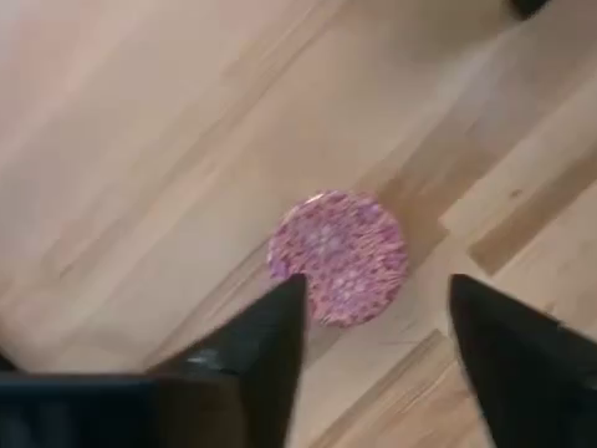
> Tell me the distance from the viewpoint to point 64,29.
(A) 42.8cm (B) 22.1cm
B
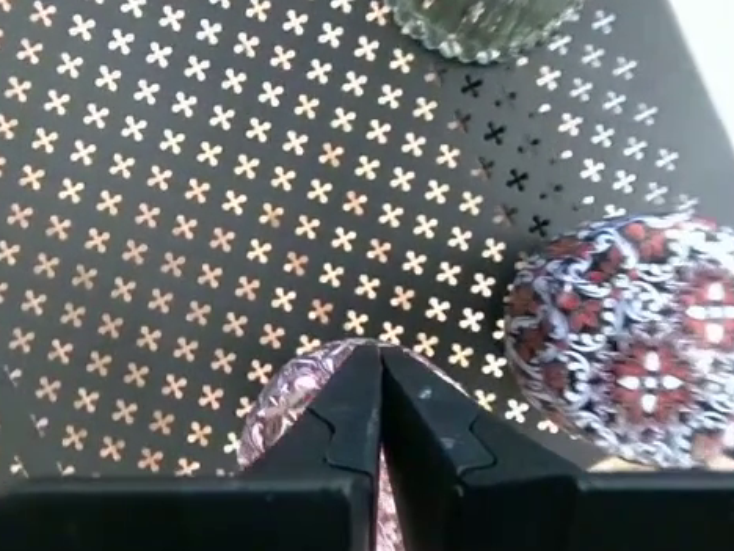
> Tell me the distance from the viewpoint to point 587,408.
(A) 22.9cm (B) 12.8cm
B
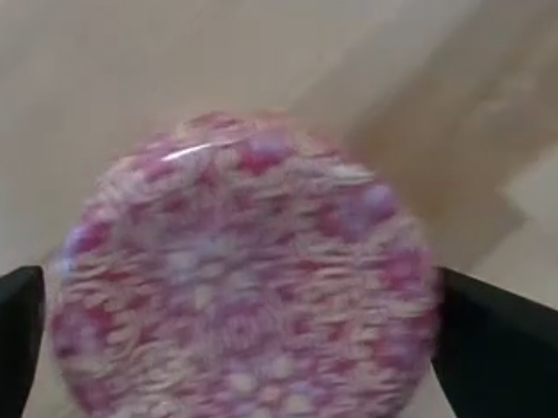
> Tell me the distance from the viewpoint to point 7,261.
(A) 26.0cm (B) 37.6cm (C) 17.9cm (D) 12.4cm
D
